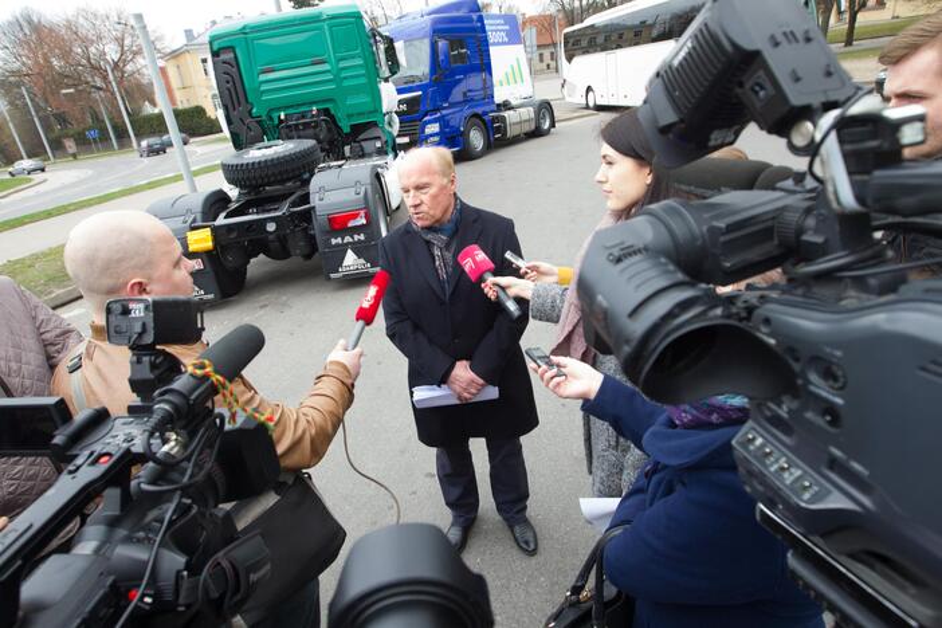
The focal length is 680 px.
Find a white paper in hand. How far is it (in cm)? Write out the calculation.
Position in the image: (447, 396)
Edges: (412, 397), (499, 393)
Size in pixels = √((499 - 412)² + (397 - 393)²) = 87 px
Physical size ≈ 28.3 cm
Depth = focal length · physical size / size in pixels = 680 · 28.3 / 87 = 221.2 cm
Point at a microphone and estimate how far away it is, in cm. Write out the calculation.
Position in the image: (203, 387)
Edges: (160, 416), (259, 329)
Size in pixels = √((259 - 160)² + (416 - 329)²) = 132 px
Physical size ≈ 22.1 cm
Depth = focal length · physical size / size in pixels = 680 · 22.1 / 132 = 113.8 cm
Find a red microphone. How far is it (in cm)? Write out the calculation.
Position in the image: (368, 307)
Edges: (349, 349), (385, 271)
Size in pixels = √((385 - 349)² + (349 - 271)²) = 86 px
Physical size ≈ 24.9 cm
Depth = focal length · physical size / size in pixels = 680 · 24.9 / 86 = 196.9 cm
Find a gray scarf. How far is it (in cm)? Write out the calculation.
Position in the image: (443, 244)
Edges: (444, 293), (455, 197)
Size in pixels = √((455 - 444)² + (293 - 197)²) = 97 px
Physical size ≈ 31.0 cm
Depth = focal length · physical size / size in pixels = 680 · 31.0 / 97 = 217.3 cm
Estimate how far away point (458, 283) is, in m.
2.167
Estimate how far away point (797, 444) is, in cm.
83.8
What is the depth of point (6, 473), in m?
1.467
